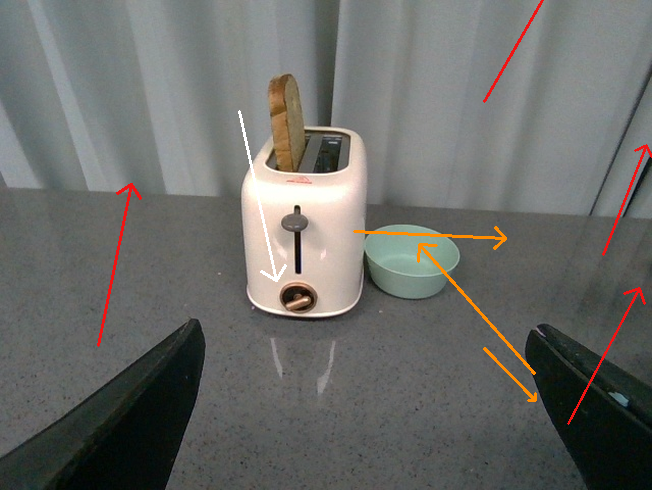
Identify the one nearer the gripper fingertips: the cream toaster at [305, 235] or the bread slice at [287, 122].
The cream toaster
